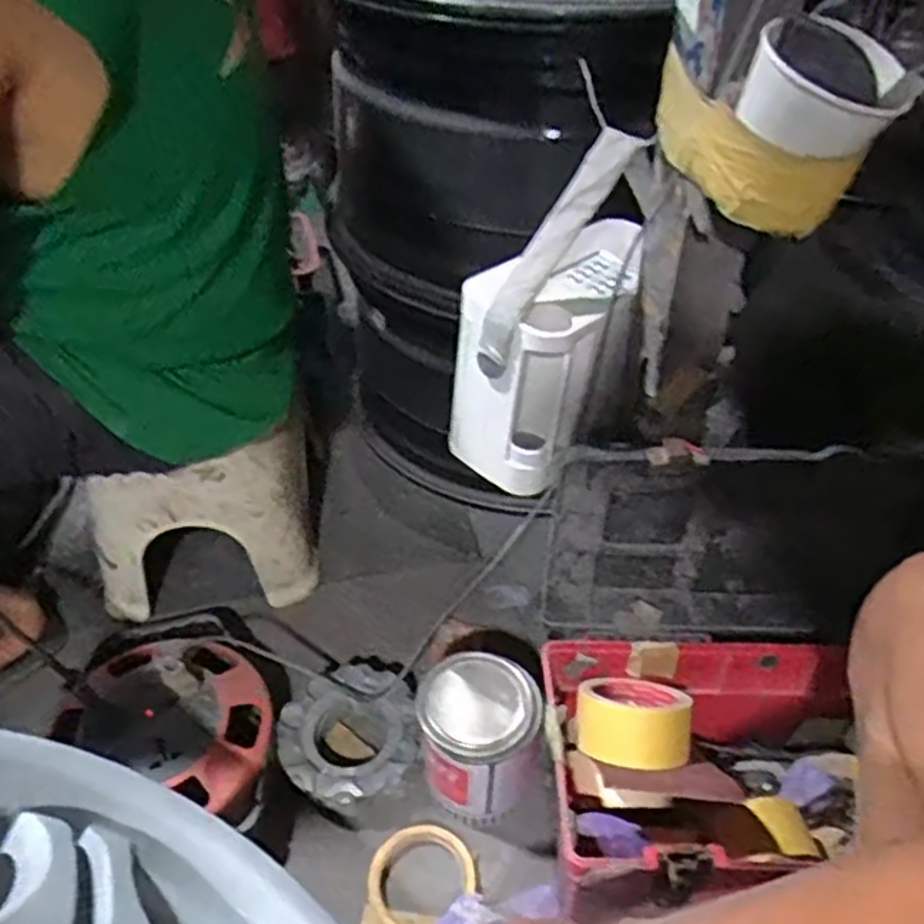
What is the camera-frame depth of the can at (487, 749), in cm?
73.5
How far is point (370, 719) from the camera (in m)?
0.756
